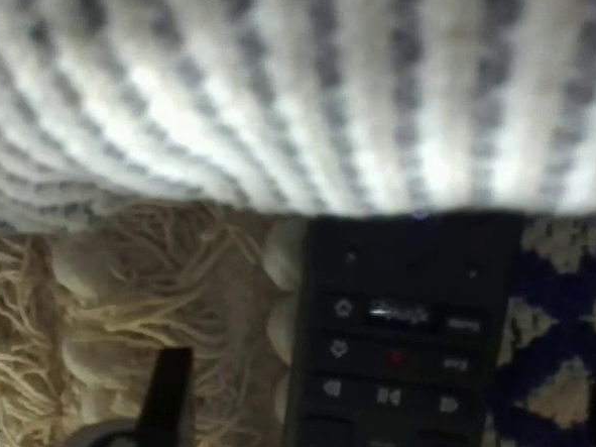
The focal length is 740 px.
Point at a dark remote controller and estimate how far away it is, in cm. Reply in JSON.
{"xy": [403, 293], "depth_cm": 17.1}
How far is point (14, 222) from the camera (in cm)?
12.6
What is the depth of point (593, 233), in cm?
17.0
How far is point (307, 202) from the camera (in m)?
0.099
